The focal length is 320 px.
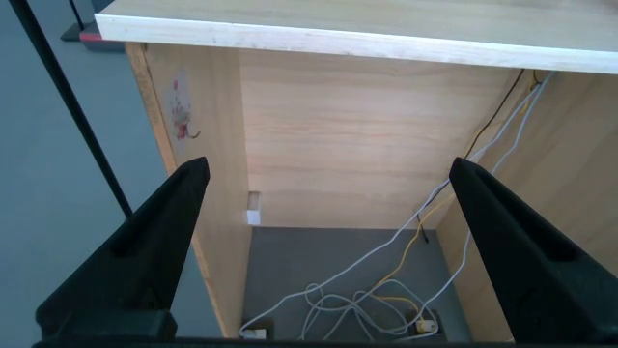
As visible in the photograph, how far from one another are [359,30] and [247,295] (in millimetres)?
1010

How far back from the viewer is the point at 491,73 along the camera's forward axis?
0.830 m

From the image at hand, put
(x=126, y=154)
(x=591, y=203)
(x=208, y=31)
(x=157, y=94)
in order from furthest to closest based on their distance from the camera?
(x=126, y=154) → (x=591, y=203) → (x=157, y=94) → (x=208, y=31)

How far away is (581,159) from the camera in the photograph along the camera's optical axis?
2.354 ft

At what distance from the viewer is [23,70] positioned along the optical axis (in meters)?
1.613

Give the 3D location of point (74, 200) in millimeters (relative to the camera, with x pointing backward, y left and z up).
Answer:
(-1188, 853, -69)

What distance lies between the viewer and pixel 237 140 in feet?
2.576

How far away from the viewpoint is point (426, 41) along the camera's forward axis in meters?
0.226

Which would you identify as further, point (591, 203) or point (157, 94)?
point (591, 203)

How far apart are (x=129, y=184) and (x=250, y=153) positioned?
615 millimetres

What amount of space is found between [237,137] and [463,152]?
2.271ft

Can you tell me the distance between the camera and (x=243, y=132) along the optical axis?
0.903 m

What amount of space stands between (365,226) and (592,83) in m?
0.795

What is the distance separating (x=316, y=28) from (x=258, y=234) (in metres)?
1.070

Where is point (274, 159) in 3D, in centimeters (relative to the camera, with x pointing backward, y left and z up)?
(-99.6, 10.6, 6.7)

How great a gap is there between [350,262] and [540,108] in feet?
2.427

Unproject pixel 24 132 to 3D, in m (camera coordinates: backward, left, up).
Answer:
(-1.395, 1.213, 0.207)

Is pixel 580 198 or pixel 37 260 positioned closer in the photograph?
pixel 580 198

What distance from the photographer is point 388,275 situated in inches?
46.05

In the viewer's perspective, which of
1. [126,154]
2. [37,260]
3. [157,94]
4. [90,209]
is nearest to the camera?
[157,94]

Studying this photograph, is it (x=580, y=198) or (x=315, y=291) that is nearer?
(x=580, y=198)

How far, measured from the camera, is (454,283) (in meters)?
1.169

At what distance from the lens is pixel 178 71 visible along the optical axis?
1.132 feet
